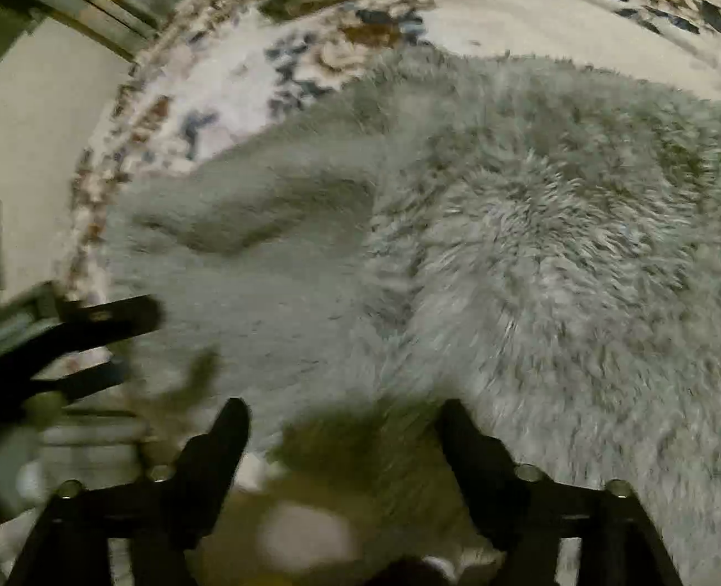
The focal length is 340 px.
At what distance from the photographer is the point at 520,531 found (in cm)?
5.1

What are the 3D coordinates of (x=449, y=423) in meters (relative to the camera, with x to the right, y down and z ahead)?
(0.027, 0.038, 0.093)

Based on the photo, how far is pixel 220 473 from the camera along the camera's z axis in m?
0.069

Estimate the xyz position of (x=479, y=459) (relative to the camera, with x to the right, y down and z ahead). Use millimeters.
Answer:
(31, 42, 76)

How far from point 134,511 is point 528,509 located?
0.275ft

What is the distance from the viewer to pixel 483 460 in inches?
2.97

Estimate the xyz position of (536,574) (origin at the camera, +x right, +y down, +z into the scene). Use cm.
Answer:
(3.3, 4.9, 3.9)

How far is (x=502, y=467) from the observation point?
0.071 m

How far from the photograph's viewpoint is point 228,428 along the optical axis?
0.271ft

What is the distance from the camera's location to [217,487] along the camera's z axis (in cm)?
6.6

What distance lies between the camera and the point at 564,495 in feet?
0.191

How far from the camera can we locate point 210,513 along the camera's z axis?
0.060 m

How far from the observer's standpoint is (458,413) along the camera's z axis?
9.6 cm
